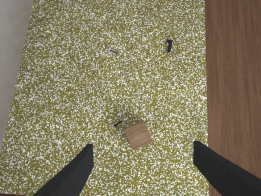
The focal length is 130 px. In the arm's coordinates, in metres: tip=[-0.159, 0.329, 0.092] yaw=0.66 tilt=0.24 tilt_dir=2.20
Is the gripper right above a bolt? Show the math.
Bolt: at (117, 123)
Where the gripper would land: (135, 132)
Error right in the image ≈ -0.043 m
Error up in the image ≈ 0.018 m
Image right, in the arm's axes = (cos(yaw), sin(yaw)) = (cos(0.66), sin(0.66)) = (0.790, 0.613)
Image up, in the arm's axes = (-sin(yaw), cos(yaw)) = (-0.613, 0.790)
Move = error right × image right + error up × image up = -0.043 × (0.790, 0.613) + 0.018 × (-0.613, 0.790) = (-0.045, -0.012) m
Goal = tip + move = (-0.159, 0.329) + (-0.045, -0.012) = (-0.204, 0.317) m
Length of the move = √((-0.045)² + (-0.012)²) = 0.047 m
Lined up (within 0.02 m)? 0.047 ≥ 0.02, so no
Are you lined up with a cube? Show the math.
Cube: at (138, 135)
Where the gripper would land: (135, 132)
Error right in the image ≈ 0.006 m
Error up in the image ≈ -0.006 m
Image right, in the arm's axes = (cos(yaw), sin(yaw)) = (cos(0.66), sin(0.66)) = (0.790, 0.613)
Image up, in the arm's axes = (-sin(yaw), cos(yaw)) = (-0.613, 0.790)
Move = error right × image right + error up × image up = 0.006 × (0.790, 0.613) + (-0.006) × (-0.613, 0.790) = (0.008, -0.001) m
Goal = tip + move = (-0.159, 0.329) + (0.008, -0.001) = (-0.151, 0.328) m
Length of the move = √(0.008² + (-0.001)²) = 0.008 m
Lined up (within 0.02 m)? 0.008 < 0.02, so yes
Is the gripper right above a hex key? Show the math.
Hex key: at (169, 45)
Where the gripper would land: (135, 132)
Error right in the image ≈ 0.105 m
Error up in the image ≈ 0.230 m
Image right, in the arm's axes = (cos(yaw), sin(yaw)) = (cos(0.66), sin(0.66)) = (0.790, 0.613)
Image up, in the arm's axes = (-sin(yaw), cos(yaw)) = (-0.613, 0.790)
Move = error right × image right + error up × image up = 0.105 × (0.790, 0.613) + 0.230 × (-0.613, 0.790) = (-0.058, 0.246) m
Goal = tip + move = (-0.159, 0.329) + (-0.058, 0.246) = (-0.217, 0.575) m
Length of the move = √((-0.058)² + 0.246²) = 0.253 m
Lined up (within 0.02 m)? 0.253 ≥ 0.02, so no
